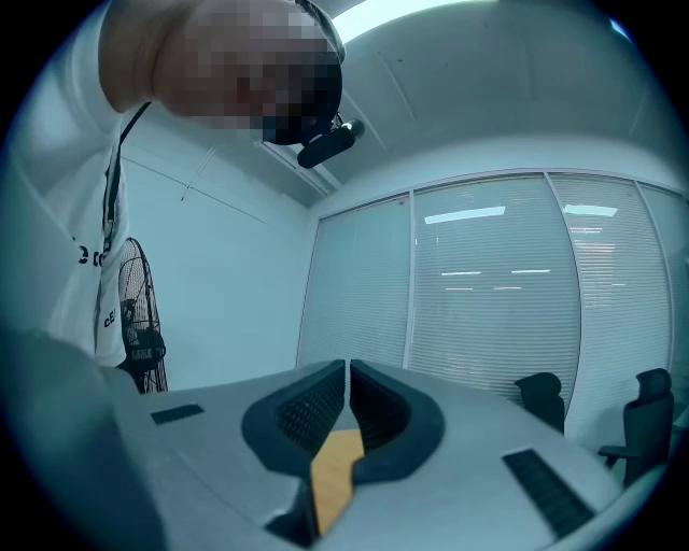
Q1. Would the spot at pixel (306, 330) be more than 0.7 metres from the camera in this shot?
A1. Yes.

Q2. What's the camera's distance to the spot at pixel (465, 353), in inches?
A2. 30.3 inches.

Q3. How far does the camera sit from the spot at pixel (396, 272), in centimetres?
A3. 116.5 centimetres.

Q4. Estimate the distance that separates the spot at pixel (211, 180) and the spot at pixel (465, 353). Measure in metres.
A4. 2.424 metres.

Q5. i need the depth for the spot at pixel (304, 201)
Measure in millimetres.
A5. 2001 millimetres.

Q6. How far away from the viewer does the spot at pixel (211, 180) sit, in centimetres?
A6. 111.8 centimetres.

